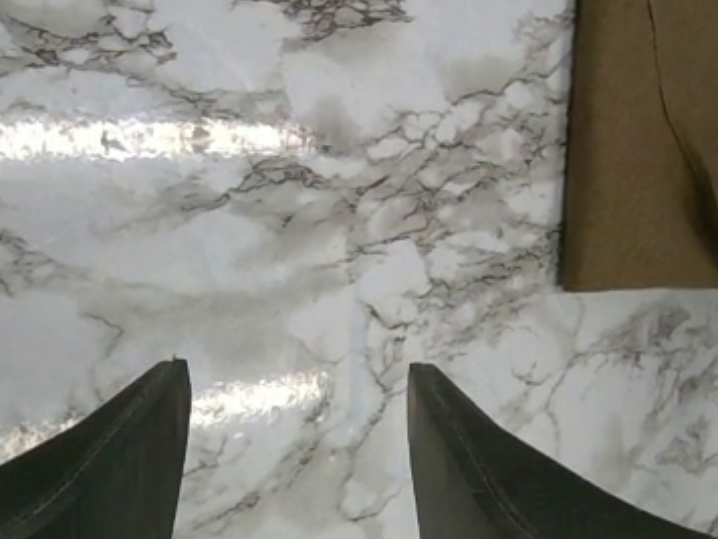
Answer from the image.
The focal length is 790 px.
(1) Tell me how far into the scene the napkin @ (678, 69) sits, measured from the camera. (in cm)
Solution: 50.8 cm
(2) Is the surface at (297, 370) less than 70 cm out from the lens?
Solution: yes
(3) depth of the surface at (372, 354)
(in cm)
Solution: 36.3 cm
(4) How far is the surface at (93, 71) to the napkin @ (678, 69)? (in cm)
Solution: 38.2 cm
